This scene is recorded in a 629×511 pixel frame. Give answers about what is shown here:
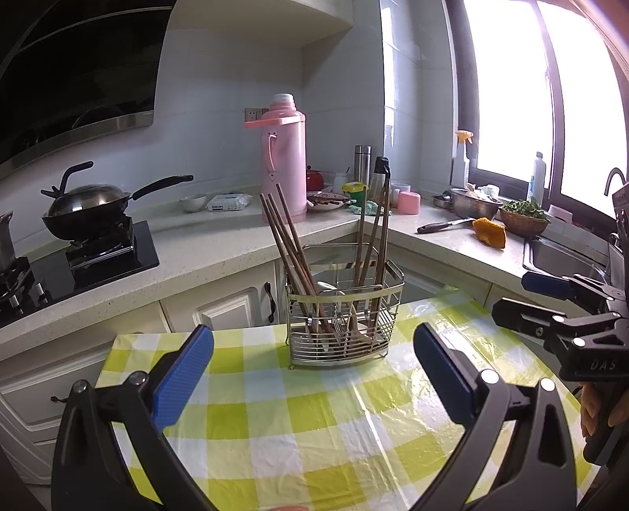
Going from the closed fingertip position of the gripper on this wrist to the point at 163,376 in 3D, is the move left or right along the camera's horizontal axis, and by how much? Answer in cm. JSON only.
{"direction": "left", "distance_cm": 5.5}

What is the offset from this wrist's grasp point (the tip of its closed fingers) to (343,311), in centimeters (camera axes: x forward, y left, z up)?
(17.1, -3.8, -3.2)

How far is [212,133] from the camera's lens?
0.87m

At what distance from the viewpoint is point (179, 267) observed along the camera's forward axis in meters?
0.44

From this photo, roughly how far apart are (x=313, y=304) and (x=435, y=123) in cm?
111.3

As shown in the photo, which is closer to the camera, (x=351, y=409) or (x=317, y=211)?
(x=351, y=409)

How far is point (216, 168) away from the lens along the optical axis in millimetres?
951

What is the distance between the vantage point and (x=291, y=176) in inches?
24.70

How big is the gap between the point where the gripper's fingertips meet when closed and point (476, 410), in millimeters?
94

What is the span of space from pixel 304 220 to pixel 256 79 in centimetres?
78.3

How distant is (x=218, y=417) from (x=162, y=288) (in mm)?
263

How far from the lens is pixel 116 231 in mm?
481

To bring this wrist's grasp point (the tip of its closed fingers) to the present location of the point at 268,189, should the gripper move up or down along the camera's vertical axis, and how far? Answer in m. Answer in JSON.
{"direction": "up", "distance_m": 0.225}

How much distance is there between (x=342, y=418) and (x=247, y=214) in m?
0.67

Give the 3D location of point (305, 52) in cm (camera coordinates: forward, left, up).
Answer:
(92.5, 4.1, 107.5)

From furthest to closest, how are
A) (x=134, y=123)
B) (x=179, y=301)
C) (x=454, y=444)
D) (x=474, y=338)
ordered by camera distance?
(x=134, y=123)
(x=179, y=301)
(x=474, y=338)
(x=454, y=444)

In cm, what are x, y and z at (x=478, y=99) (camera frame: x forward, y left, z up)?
(80.6, -83.2, 80.3)

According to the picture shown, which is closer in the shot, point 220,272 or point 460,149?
point 220,272

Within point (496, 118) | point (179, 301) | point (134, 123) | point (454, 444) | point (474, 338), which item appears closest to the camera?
point (454, 444)

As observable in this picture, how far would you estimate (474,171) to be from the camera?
98.6 cm

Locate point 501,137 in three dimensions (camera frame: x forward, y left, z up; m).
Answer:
(0.816, -0.934, 0.599)

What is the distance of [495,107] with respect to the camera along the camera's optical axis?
77.0cm

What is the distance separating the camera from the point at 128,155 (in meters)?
0.67

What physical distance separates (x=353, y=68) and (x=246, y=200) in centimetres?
72.6

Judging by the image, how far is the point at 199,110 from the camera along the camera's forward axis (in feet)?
2.60

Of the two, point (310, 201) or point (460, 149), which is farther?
point (460, 149)

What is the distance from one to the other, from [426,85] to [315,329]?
1.22 metres
